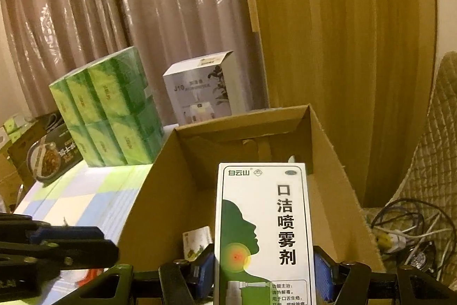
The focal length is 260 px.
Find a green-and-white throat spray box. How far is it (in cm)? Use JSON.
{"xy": [263, 246], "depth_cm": 12.1}
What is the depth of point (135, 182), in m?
0.494
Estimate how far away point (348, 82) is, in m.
0.611
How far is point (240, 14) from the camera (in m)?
1.111
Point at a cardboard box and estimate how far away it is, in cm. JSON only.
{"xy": [203, 87], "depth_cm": 47.9}
